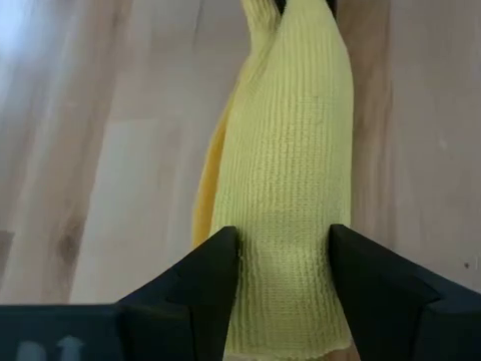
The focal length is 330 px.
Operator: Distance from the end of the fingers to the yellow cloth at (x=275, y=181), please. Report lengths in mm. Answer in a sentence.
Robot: The gap from the gripper tips to the yellow cloth at (x=275, y=181) is around 22 millimetres.
